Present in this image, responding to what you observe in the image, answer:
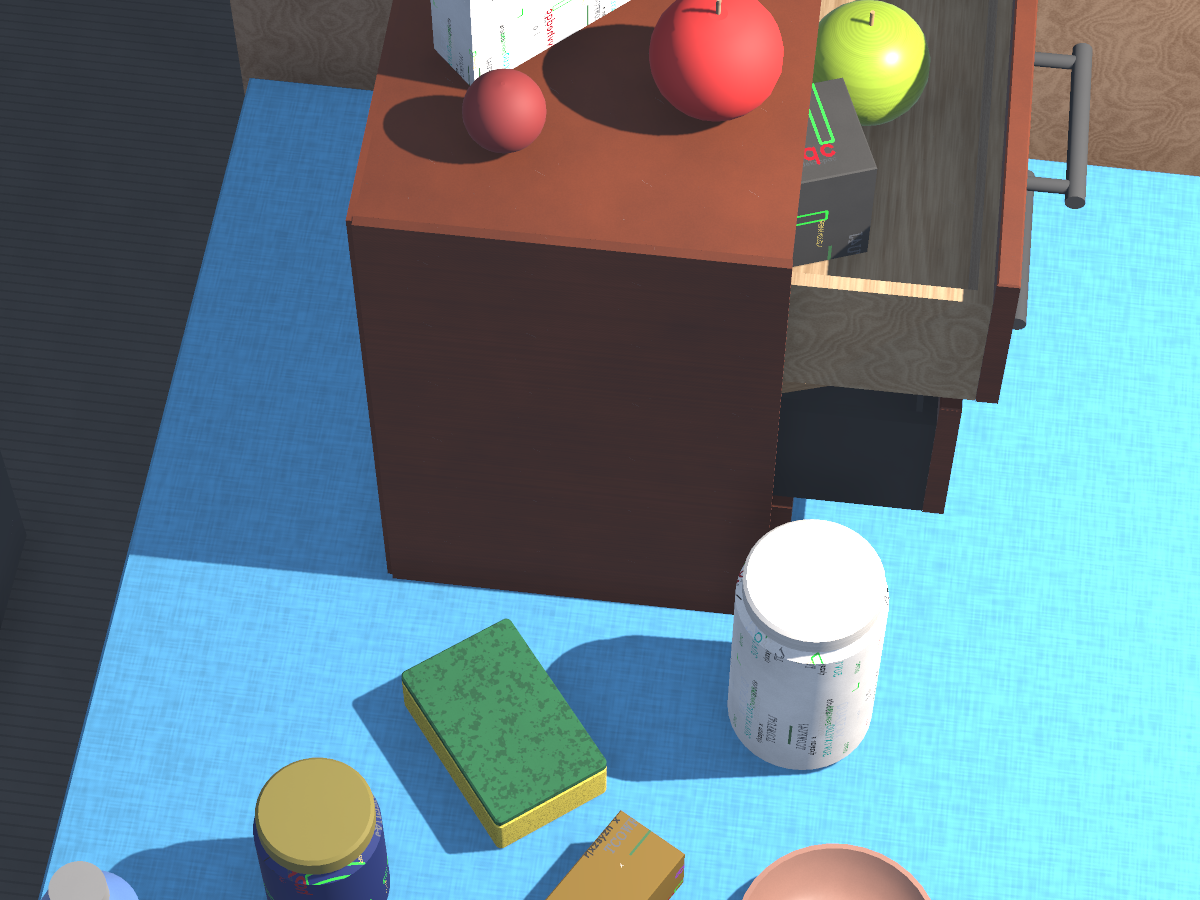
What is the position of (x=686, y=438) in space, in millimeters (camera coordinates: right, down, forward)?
(47, -6, 1633)

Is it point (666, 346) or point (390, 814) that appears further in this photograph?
point (390, 814)

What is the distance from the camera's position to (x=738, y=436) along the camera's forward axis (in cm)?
162.5

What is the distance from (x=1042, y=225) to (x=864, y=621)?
0.43 meters

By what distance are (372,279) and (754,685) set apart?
322 mm

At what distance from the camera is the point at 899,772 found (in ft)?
5.67

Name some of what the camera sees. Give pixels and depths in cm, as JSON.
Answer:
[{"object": "ball", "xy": [504, 110], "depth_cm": 150.0}]

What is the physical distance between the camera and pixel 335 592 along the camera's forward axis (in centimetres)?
179.5

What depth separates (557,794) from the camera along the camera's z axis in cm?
168.6

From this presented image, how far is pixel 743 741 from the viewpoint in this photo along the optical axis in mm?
1730

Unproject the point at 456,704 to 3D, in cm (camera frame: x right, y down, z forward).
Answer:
(-8.2, 14.5, 171.3)

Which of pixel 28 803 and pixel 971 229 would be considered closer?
pixel 971 229

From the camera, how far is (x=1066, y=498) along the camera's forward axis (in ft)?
6.01

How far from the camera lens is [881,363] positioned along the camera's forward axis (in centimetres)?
157.0

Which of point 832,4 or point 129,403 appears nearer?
point 832,4

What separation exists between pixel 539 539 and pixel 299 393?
8.66 inches

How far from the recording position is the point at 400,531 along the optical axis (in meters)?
1.75

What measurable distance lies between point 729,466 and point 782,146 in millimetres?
202
